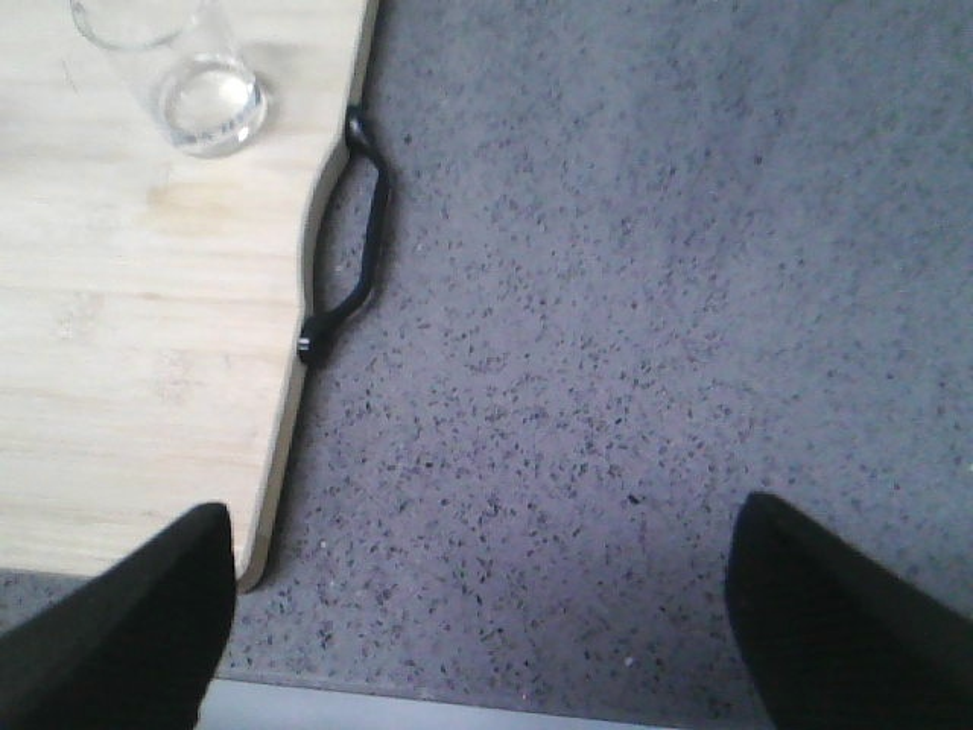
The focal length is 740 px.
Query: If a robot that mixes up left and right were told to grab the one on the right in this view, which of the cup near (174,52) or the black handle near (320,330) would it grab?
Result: The cup.
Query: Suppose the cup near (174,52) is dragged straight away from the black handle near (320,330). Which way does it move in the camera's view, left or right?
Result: Left.
